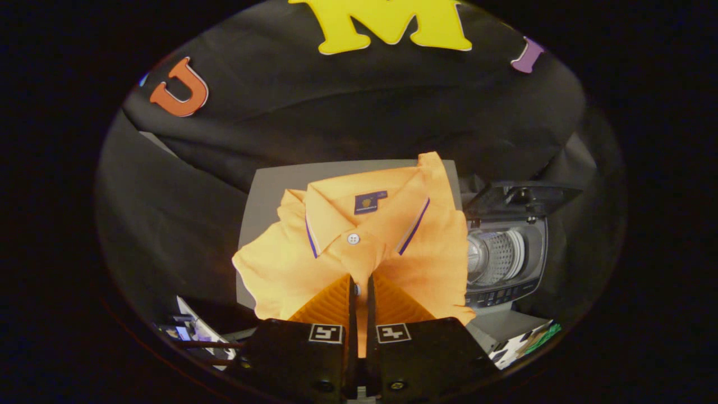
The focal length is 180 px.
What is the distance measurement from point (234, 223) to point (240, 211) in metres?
0.101

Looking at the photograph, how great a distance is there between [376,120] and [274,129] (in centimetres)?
37.8

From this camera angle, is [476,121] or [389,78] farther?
[476,121]

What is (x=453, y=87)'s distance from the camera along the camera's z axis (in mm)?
364

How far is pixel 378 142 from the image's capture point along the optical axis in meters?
0.675

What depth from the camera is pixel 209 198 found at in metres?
0.682

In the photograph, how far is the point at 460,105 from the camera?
43.6cm

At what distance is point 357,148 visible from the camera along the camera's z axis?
2.357ft

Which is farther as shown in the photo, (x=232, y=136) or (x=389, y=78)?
(x=232, y=136)

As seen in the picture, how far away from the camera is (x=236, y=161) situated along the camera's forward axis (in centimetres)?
73.9

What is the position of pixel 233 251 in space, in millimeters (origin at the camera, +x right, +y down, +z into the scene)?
(-772, 317, 819)

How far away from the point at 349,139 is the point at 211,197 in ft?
2.585

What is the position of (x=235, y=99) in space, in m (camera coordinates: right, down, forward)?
(-0.410, -0.388, 0.358)

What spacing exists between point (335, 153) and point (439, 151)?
18.01 inches

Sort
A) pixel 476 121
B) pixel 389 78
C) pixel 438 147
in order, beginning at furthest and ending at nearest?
pixel 438 147 > pixel 476 121 > pixel 389 78

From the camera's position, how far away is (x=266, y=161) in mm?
784

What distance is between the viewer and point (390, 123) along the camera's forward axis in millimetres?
568
